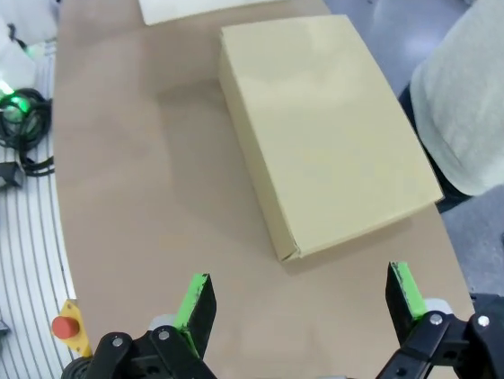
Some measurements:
the box @ [337, 162] physical width - 235 millimeters.
the box @ [337, 162] camera range - 388 millimeters.
